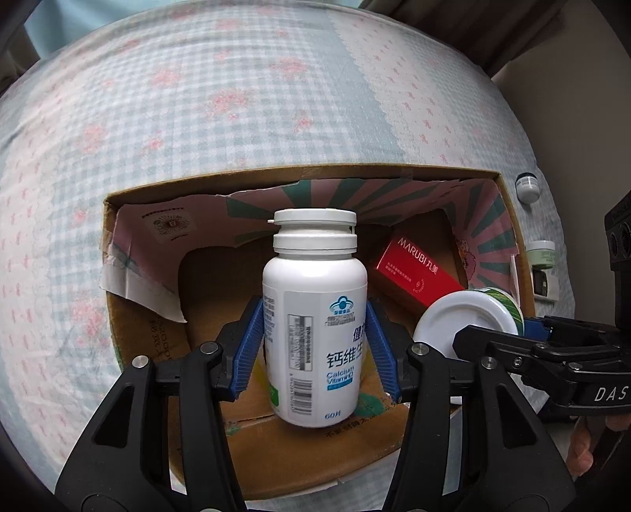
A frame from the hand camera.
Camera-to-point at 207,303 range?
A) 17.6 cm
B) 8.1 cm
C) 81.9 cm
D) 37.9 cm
A) 17.6 cm

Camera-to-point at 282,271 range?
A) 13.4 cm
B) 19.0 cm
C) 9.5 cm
C) 9.5 cm

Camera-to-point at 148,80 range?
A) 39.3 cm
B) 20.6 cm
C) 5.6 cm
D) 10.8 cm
B) 20.6 cm

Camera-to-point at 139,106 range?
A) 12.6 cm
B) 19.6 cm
B) 19.6 cm

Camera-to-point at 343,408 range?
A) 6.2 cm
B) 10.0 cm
B) 10.0 cm

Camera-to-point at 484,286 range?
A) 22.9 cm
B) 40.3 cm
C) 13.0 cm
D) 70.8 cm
A) 22.9 cm

